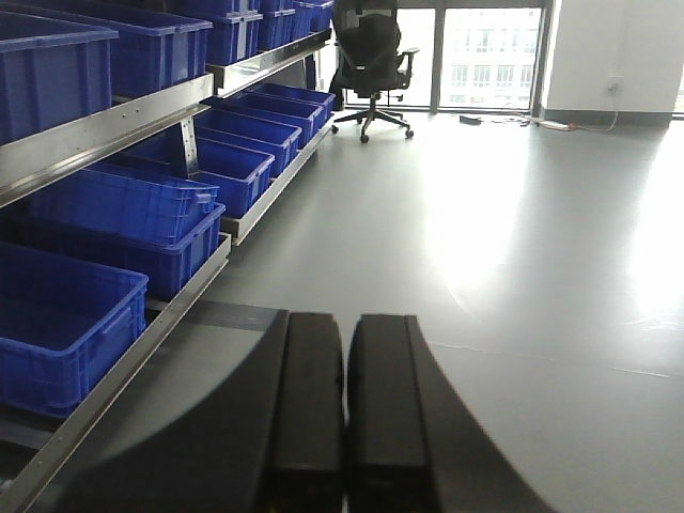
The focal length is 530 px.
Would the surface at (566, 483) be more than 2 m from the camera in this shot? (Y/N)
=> N.
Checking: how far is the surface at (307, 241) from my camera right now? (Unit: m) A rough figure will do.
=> 2.4 m.
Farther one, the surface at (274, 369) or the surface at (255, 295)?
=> The surface at (255, 295).
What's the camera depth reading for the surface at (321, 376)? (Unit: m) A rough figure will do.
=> 0.1 m.
